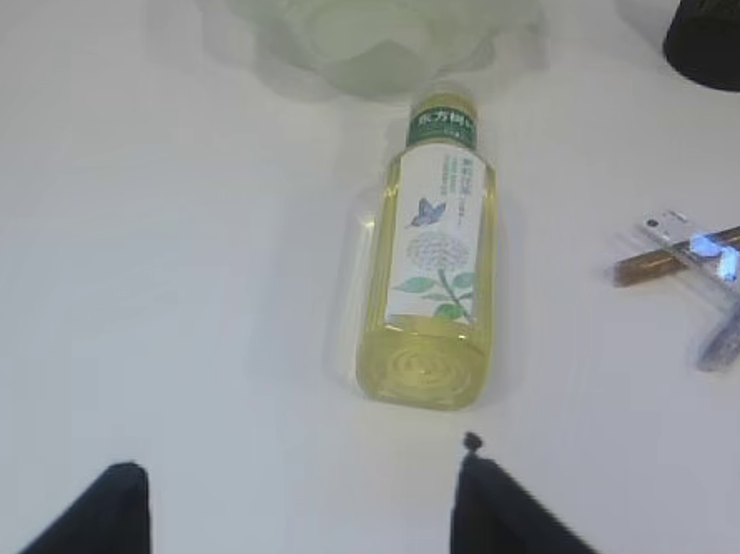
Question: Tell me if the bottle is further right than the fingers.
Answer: Yes

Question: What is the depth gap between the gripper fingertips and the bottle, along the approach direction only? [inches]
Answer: 10.5 inches

